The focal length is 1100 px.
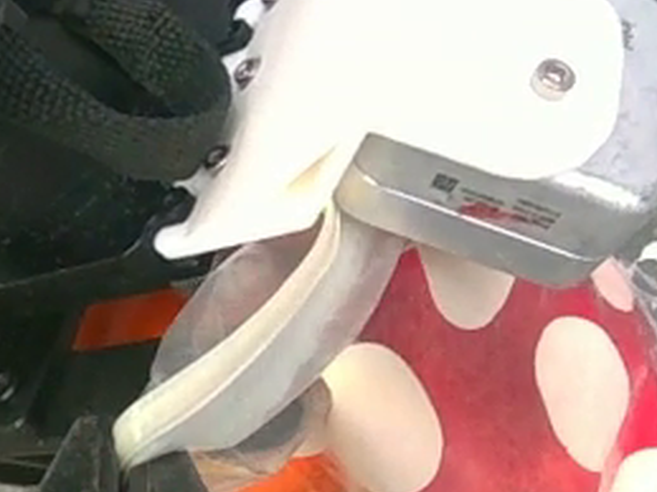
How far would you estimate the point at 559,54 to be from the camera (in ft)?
0.505

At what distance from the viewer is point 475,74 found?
0.494 feet

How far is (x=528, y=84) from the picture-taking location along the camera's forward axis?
15.2cm

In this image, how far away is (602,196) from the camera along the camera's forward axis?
15.0cm

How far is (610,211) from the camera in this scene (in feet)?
0.499

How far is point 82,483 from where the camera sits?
11.3 cm
